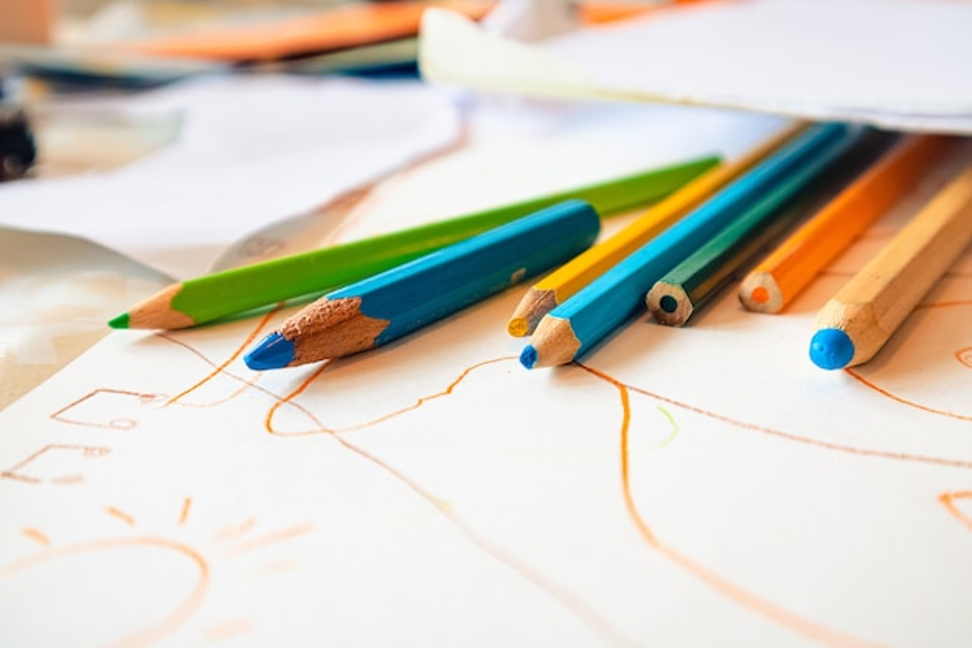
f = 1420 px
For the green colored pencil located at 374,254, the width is 0.6 cm.
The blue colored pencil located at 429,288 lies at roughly 29.1 cm from the camera.
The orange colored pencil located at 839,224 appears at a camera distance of 32.7 cm.
